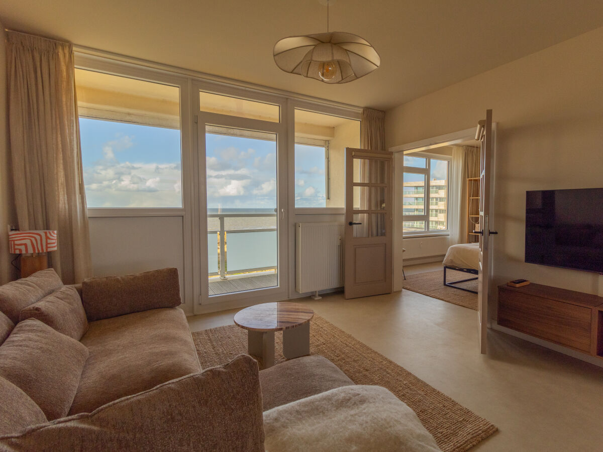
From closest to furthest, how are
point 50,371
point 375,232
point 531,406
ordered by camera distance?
1. point 50,371
2. point 531,406
3. point 375,232

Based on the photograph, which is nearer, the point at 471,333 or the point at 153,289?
the point at 153,289

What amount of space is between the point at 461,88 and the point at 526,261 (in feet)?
6.51

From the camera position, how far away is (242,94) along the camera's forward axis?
11.6 feet

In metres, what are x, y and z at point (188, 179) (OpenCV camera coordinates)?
(-1.24, -0.51, 3.27)

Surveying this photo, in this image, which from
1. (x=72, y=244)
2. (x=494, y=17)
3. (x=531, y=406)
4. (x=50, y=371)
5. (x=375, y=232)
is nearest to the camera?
(x=50, y=371)

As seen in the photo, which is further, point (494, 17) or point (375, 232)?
point (375, 232)

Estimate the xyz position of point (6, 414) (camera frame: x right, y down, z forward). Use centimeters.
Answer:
(-71, 45, 72)

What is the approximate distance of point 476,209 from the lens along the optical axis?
670 cm

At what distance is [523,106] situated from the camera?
2.80 meters

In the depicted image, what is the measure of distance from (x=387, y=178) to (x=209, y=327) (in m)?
2.99

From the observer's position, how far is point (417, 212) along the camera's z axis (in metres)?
6.54

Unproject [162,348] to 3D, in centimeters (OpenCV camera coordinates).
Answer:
(-76, 67, 163)

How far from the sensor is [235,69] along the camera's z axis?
311cm

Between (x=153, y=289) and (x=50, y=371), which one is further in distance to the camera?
(x=153, y=289)

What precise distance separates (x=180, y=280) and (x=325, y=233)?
6.21 ft

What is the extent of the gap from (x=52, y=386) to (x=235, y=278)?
2644mm

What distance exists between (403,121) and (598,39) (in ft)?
6.71

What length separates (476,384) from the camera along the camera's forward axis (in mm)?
2061

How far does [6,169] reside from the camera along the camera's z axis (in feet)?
7.86

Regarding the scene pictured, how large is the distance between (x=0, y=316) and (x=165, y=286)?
1046 mm

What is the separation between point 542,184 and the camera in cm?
268

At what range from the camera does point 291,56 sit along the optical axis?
179cm
